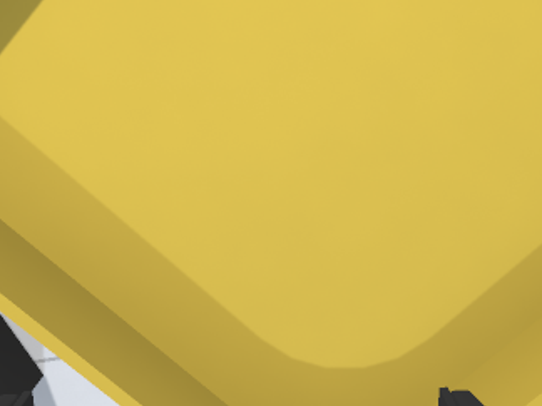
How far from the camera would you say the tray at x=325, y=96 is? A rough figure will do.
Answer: 19 cm.
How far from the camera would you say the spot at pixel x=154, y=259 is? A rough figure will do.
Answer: 21 cm.
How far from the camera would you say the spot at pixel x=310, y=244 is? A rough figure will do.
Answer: 21 cm.
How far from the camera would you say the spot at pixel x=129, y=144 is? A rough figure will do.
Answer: 20 cm.
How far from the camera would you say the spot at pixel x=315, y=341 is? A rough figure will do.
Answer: 22 cm.
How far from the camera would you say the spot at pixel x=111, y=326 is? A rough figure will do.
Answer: 22 cm.
